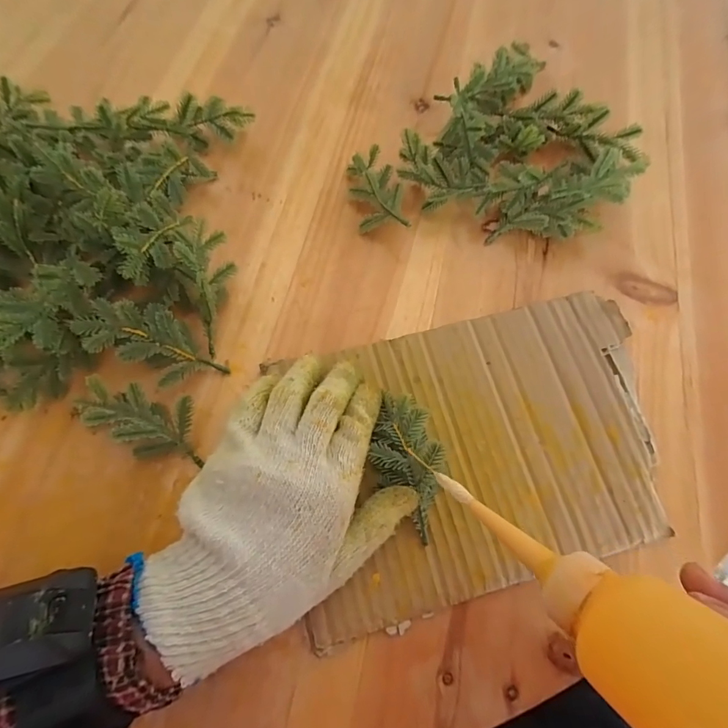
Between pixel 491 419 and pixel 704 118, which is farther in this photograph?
pixel 704 118

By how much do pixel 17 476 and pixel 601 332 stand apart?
1.305ft

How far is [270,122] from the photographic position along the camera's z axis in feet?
1.28

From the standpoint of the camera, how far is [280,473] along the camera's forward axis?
0.21m

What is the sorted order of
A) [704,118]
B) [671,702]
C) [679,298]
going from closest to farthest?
[671,702] < [679,298] < [704,118]

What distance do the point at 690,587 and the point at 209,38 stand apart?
56.9 cm

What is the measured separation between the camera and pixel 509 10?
0.47m

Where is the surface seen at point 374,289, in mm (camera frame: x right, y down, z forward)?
(8, -57, 327)

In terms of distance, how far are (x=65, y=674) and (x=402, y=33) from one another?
1.866 feet

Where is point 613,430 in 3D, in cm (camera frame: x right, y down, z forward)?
(16.4, 4.4, 28.1)

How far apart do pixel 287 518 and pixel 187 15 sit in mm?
518

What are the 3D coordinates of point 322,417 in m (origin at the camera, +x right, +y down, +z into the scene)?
(-0.023, 0.030, 0.236)

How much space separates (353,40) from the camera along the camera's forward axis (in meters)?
0.44

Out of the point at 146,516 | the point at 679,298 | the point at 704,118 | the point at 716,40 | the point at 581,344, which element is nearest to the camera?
the point at 146,516

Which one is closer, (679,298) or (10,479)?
(10,479)

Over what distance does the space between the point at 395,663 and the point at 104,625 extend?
14.9cm

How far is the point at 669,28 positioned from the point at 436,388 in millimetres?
517

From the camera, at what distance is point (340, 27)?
44.3cm

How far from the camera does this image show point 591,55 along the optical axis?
45.3cm

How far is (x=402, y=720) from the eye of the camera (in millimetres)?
227

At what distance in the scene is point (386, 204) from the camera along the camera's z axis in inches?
13.15

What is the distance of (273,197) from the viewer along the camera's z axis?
14.04 inches

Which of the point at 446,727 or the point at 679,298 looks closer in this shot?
the point at 446,727
